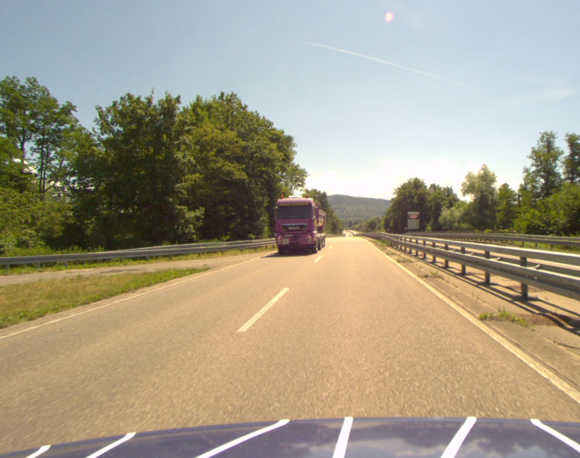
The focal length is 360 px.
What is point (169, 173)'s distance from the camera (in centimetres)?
2534

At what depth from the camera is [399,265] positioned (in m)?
15.1

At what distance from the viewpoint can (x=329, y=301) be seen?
8.20 m

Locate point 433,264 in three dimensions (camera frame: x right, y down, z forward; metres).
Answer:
(6.14, 1.50, 14.51)

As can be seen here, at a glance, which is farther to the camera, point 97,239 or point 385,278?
point 97,239

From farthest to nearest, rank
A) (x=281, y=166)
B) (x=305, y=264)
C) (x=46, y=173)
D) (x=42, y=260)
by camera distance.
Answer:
(x=46, y=173)
(x=281, y=166)
(x=42, y=260)
(x=305, y=264)

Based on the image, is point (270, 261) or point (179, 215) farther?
point (179, 215)

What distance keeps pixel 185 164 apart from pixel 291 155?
56.8 ft

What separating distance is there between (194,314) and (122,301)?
314cm

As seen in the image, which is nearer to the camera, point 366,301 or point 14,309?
point 366,301

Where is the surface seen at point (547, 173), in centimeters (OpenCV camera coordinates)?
(3951, -858, 4992)

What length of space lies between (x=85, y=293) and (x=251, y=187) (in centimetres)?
2270

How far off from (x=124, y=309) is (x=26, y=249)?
54.9ft

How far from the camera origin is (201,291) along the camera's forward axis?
426 inches

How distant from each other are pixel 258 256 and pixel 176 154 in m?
10.5

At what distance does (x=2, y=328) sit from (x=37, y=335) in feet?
3.55

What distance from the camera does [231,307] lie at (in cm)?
827

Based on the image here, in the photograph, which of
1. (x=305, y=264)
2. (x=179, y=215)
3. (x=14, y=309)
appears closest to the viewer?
(x=14, y=309)

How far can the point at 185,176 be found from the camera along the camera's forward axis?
27.6m

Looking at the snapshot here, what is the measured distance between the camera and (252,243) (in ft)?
110

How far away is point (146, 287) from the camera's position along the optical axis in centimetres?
1155

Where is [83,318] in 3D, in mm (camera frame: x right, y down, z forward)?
(-4074, 1826, 8145)

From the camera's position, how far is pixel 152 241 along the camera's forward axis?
26.2 meters
